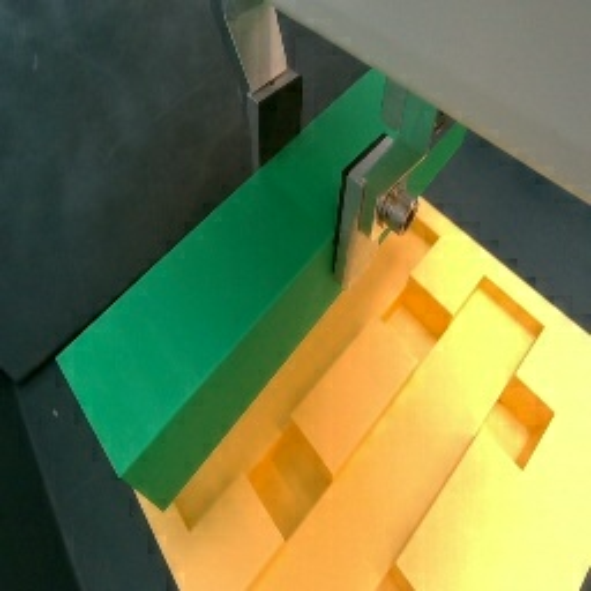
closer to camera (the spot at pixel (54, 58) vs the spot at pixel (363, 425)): spot at pixel (363, 425)
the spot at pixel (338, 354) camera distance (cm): 22.1
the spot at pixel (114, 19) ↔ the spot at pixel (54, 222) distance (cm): 12.8
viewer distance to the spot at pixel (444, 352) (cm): 21.6
